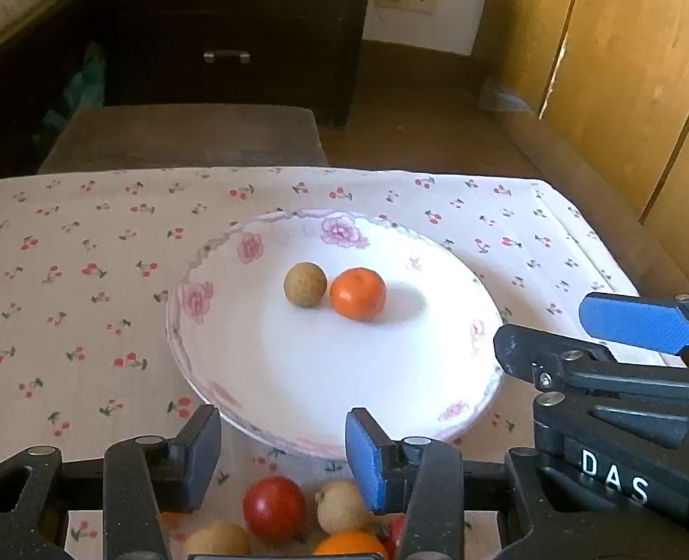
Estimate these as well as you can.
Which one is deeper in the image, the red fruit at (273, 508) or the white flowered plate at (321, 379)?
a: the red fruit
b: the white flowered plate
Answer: b: the white flowered plate
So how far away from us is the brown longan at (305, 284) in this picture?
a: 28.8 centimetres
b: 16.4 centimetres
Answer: a: 28.8 centimetres
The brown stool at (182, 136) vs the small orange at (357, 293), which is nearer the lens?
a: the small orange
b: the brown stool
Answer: a: the small orange
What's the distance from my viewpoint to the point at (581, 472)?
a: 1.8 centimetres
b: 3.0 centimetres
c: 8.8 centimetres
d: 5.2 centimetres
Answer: c: 8.8 centimetres
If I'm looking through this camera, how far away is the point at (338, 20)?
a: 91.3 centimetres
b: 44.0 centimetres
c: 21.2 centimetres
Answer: a: 91.3 centimetres
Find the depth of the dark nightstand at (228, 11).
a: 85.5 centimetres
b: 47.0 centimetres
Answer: a: 85.5 centimetres
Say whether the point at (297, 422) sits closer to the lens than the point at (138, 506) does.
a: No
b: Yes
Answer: a: No
